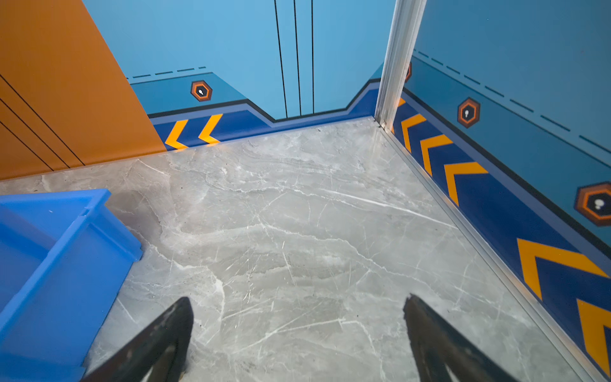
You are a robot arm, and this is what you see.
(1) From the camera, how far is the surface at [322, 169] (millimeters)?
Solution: 446mm.
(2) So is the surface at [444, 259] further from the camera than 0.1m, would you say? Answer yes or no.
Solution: Yes.
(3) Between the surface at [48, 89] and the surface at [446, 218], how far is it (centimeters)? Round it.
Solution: 78cm.
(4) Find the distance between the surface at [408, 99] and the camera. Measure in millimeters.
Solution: 508mm.
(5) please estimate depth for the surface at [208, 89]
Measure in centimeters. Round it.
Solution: 48cm.
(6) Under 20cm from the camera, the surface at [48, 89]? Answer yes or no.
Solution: No.
